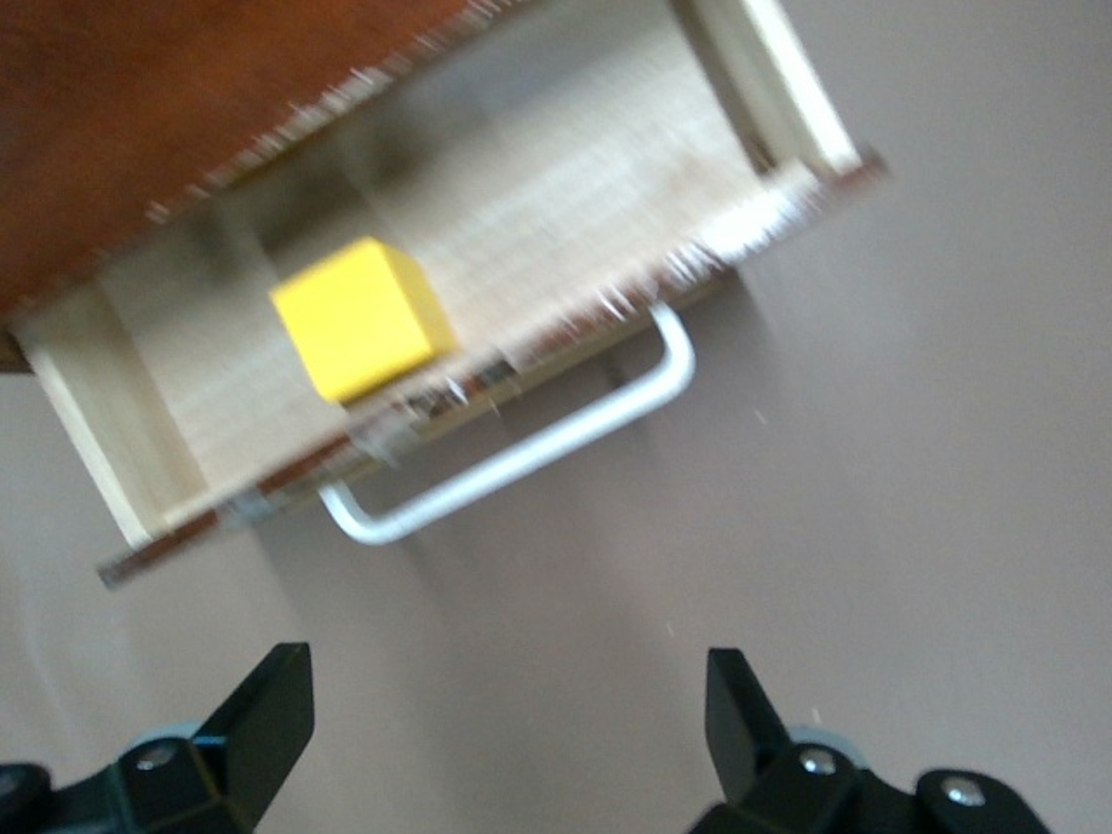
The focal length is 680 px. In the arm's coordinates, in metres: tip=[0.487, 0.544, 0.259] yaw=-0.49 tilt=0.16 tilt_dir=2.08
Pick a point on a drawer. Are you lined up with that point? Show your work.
Drawer: pixel (577, 169)
Spot straight below the gripper: (595, 500)
Gap right in the picture ≈ 0.004 m
Gap up in the picture ≈ 0.165 m
Picture right, in the arm's axes = (cos(yaw), sin(yaw)) = (cos(-0.49), sin(-0.49)) = (0.882, -0.471)
Picture up, in the arm's axes = (-sin(yaw), cos(yaw)) = (0.471, 0.882)
Move = gap right × picture right + gap up × picture up = 0.004 × (0.882, -0.471) + 0.165 × (0.471, 0.882) = (0.081, 0.144) m
New position = tip + move = (0.487, 0.544) + (0.081, 0.144) = (0.568, 0.688) m
Distance to move = √(0.081² + 0.144²) = 0.165 m
Lined up (within 0.02 m)? 0.165 ≥ 0.02, so no
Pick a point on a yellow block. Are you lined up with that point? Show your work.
Yellow block: pixel (360, 313)
Spot straight below the gripper: (595, 500)
Gap right in the picture ≈ -0.077 m
Gap up in the picture ≈ 0.098 m
Picture right, in the arm's axes = (cos(yaw), sin(yaw)) = (cos(-0.49), sin(-0.49)) = (0.882, -0.471)
Picture up, in the arm's axes = (-sin(yaw), cos(yaw)) = (0.471, 0.882)
Move = gap right × picture right + gap up × picture up = -0.077 × (0.882, -0.471) + 0.098 × (0.471, 0.882) = (-0.022, 0.123) m
New position = tip + move = (0.487, 0.544) + (-0.022, 0.123) = (0.465, 0.667) m
Distance to move = √((-0.022)² + 0.123²) = 0.125 m
Lined up (within 0.02 m)? 0.125 ≥ 0.02, so no
